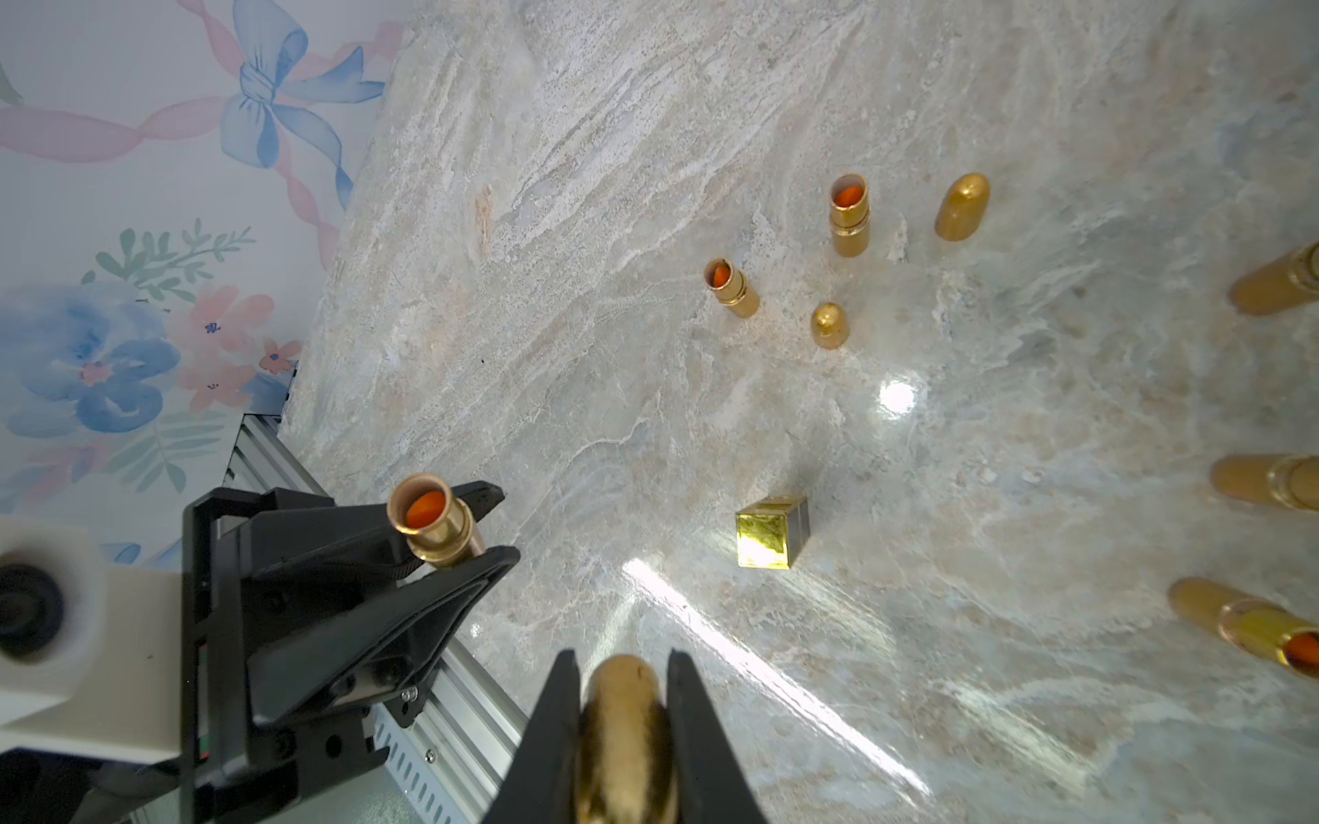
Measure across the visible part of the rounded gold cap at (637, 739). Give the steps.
Actual span ~ 1.4 cm
Edge pixels: (579, 739), (670, 739)
Span in the image = 670 - 579 = 91 px
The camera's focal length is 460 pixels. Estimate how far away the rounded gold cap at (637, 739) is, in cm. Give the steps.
Distance = focal length * actual span / span in the image = 460 * 1.4 / 91 = 7.1 cm
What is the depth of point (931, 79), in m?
0.25
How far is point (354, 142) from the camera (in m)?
0.53
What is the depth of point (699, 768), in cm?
6.5
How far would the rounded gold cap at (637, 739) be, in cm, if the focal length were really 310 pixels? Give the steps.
Distance = focal length * actual span / span in the image = 310 * 1.4 / 91 = 4.8 cm
